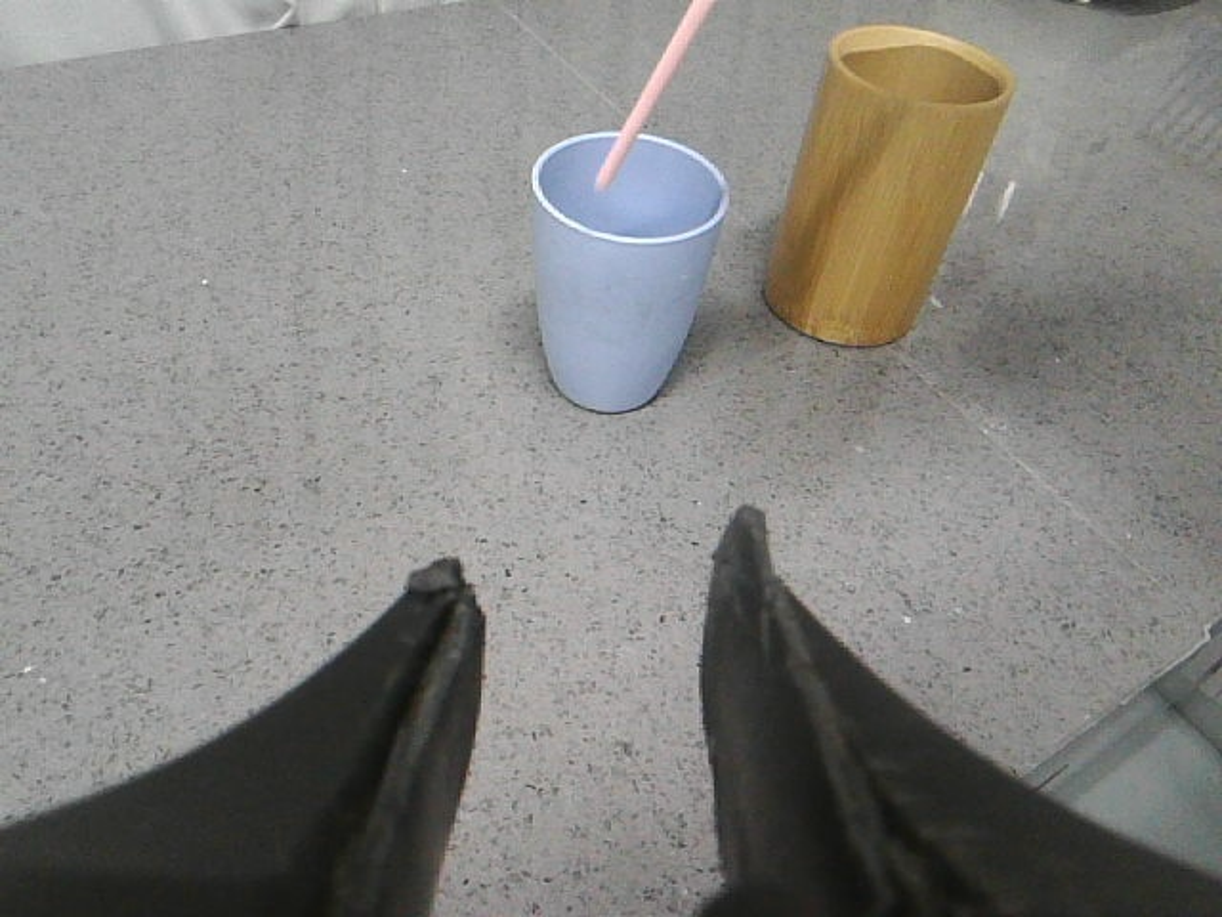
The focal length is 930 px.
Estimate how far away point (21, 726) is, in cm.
30.6
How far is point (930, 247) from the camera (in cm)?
43.9
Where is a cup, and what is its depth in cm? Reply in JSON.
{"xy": [625, 249], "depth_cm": 34.4}
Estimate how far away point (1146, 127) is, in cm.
68.3
